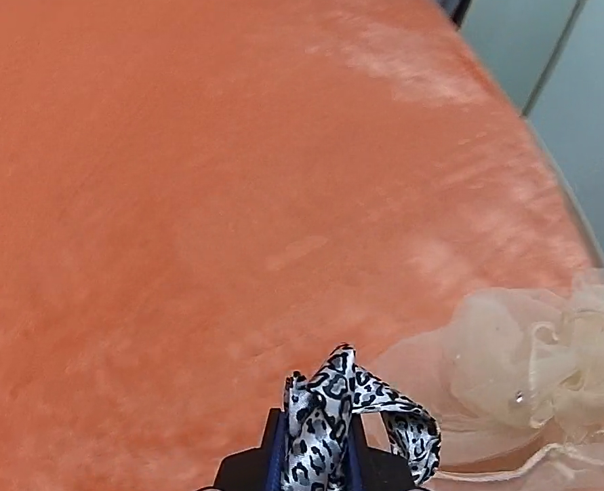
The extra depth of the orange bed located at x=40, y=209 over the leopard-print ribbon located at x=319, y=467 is 6.1 inches.
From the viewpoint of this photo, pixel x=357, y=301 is 9.9 inches away.
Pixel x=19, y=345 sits 7.1 inches from the camera.
